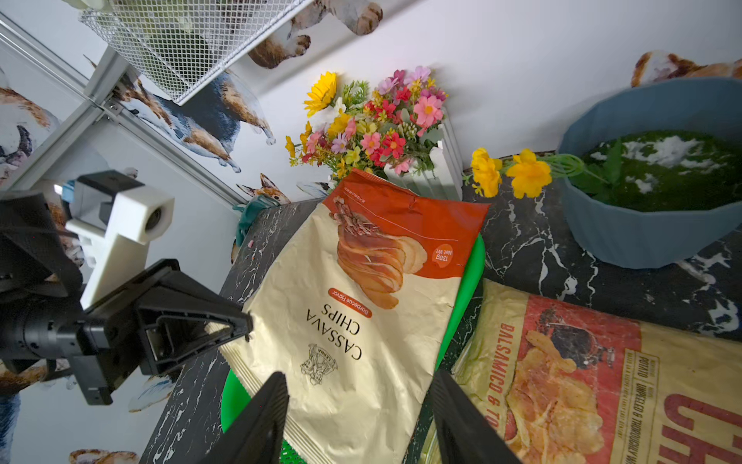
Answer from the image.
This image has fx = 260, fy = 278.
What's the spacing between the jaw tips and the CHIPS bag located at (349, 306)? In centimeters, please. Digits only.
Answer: 17.7
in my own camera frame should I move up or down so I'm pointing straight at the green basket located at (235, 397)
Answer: down
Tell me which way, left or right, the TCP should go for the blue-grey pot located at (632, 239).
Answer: right
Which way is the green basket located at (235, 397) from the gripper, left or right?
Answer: left
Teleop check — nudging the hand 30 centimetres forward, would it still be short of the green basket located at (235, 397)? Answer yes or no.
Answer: no
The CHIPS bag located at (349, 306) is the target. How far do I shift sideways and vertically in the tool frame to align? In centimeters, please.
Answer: 1.3 left and 9.5 down
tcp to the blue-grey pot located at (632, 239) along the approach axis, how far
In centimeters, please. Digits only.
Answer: 14.0
